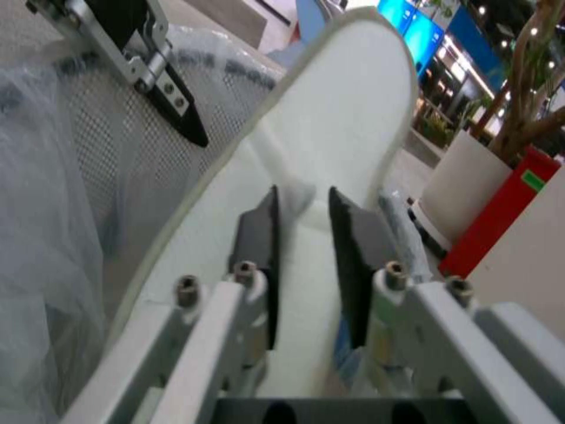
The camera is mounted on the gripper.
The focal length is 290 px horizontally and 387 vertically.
how about point [498, 174], is it farther than 2m from the camera
Return a boolean.
False
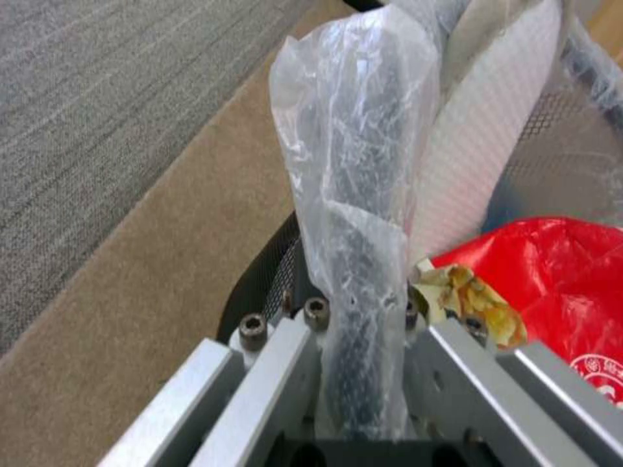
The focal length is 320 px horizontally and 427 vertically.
how about point [22, 194], is it farther than 0.8m from the camera
Return a boolean.
False
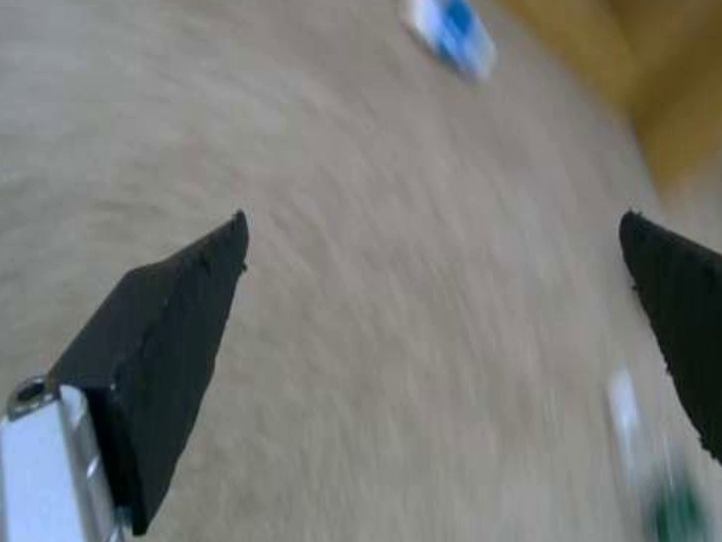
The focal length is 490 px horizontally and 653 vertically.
how about point [244, 479], is it farther than 0.2m from the camera
Return a boolean.
True
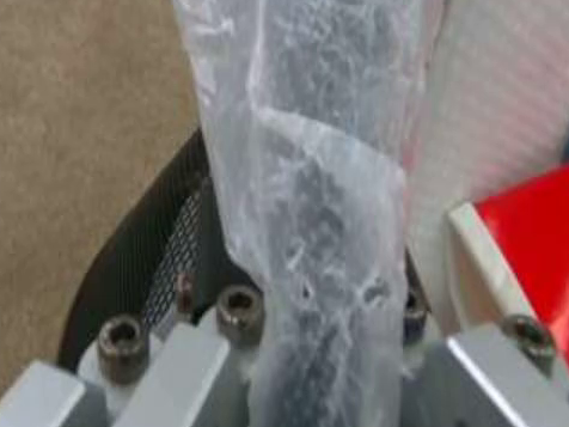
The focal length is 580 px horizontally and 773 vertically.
how about point [539, 223], is it farther than 0.2m from the camera
Return a boolean.
False
